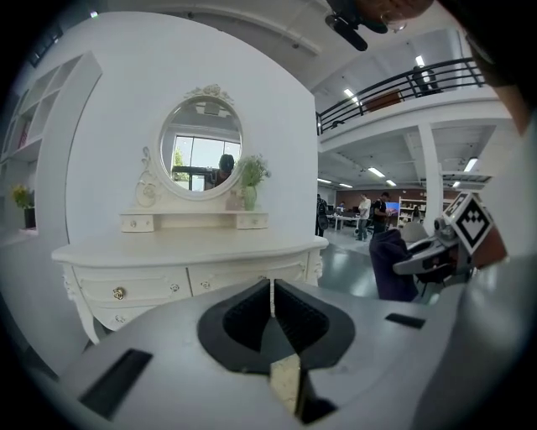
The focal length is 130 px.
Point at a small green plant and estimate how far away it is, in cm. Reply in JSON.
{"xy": [254, 169], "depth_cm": 63.7}
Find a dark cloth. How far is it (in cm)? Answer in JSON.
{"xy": [383, 243], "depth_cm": 17.2}
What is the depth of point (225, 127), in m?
0.659
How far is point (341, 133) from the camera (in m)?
2.572
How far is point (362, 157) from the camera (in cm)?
349.8
